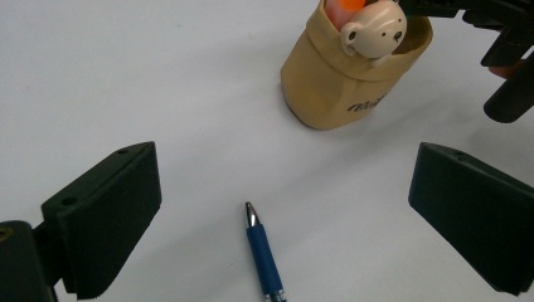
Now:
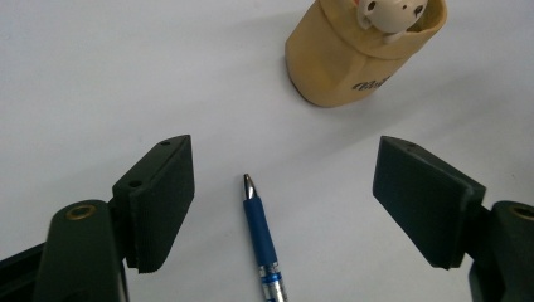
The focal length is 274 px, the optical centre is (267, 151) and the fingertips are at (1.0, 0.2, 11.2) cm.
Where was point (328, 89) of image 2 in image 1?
[324, 113]
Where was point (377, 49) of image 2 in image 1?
[365, 73]
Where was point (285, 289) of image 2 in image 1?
out of view
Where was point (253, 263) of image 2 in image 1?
[259, 292]
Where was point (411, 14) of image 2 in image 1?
[391, 40]
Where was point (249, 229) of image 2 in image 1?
[254, 257]
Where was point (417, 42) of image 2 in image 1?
[405, 62]
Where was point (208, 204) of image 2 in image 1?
[210, 233]
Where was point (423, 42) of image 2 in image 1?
[412, 61]
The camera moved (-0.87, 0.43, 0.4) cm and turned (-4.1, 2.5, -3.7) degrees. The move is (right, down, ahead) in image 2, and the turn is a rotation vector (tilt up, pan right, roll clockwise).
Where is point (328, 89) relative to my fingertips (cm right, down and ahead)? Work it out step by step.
Match in image 1: (324, 113)
Lens distortion: small
Without the rotation = (324, 113) rotated by (4.1, -2.5, 3.7) degrees = (315, 97)
Shift in x = 315 - 328 = -13 px
Pixels from centre = 315 - 267 = 48 px
Depth = (focal length × move right - pixels from centre × move ahead) / shift = (274 × (-0.87) - 48 × 0.4) / (-13) = (-238.38 - 19.2) / (-13) = -257.58 / (-13) = 19.8 cm
Right of the camera = (x - centre x) × depth / focal length = (328 - 267) × 19.8 / 274 = 4.4 cm
Down from the camera = (y - centre y) × depth / focal length = (89 - 151) × 19.8 / 274 = -4.5 cm
From the fingertips = (right, down, depth) - fingertips = (4.4, -4.5, 19.8) - (1.0, 0.2, 11.2) = (3.4, -4.7, 8.6) cm
If I closed now, would that point be between the fingertips? no
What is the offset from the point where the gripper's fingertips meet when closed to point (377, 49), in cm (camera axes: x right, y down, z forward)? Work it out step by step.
Match in image 1: (365, 73)
Lens distortion: small
Without the rotation = (365, 73) rotated by (4.1, -2.5, 3.7) degrees = (359, 59)
Shift in x = 359 - 377 = -18 px
Pixels from centre = 359 - 267 = 92 px
Depth = (focal length × move right - pixels from centre × move ahead) / shift = (274 × (-0.87) - 92 × 0.4) / (-18) = (-238.38 - 36.8) / (-18) = -275.18 / (-18) = 15.3 cm
Right of the camera = (x - centre x) × depth / focal length = (377 - 267) × 15.3 / 274 = 6.1 cm
Down from the camera = (y - centre y) × depth / focal length = (49 - 151) × 15.3 / 274 = -5.7 cm
From the fingertips = (right, down, depth) - fingertips = (6.1, -5.7, 15.3) - (1.0, 0.2, 11.2) = (5.1, -5.9, 4.1) cm
If I closed now, would that point be between the fingertips? no
